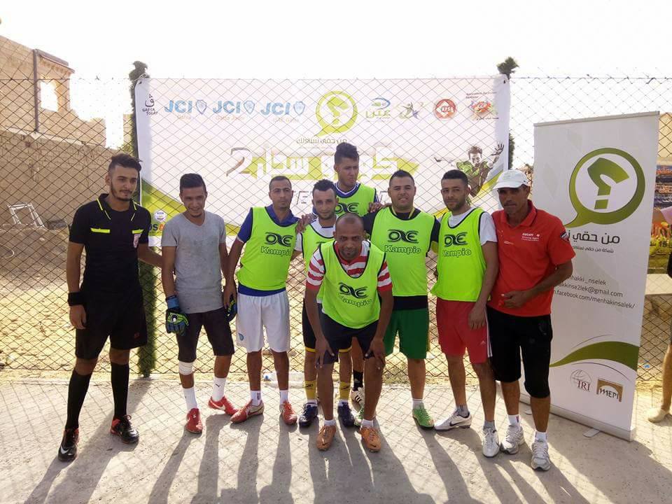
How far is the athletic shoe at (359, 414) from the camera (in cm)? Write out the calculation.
Edges: (359, 404), (360, 426)
Physical span across the view ≈ 18.1 cm
Span in pixels = √((360 - 359)² + (426 - 404)²) = 22 px
Focal length ≈ 440 px
Distance from the camera = focal length · physical span / span in pixels = 440 · 18.1 / 22 = 362.0 cm
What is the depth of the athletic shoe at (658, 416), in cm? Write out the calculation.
Edges: (647, 420), (671, 410)
Physical span across the view ≈ 21.7 cm
Span in pixels = √((671 - 647)² + (420 - 410)²) = 26 px
Distance from the camera = focal length · physical span / span in pixels = 440 · 21.7 / 26 = 367.2 cm
